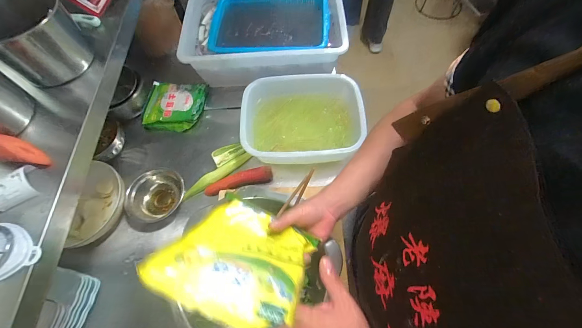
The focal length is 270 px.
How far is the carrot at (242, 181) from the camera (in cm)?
74.3
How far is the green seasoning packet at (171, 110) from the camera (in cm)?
88.1
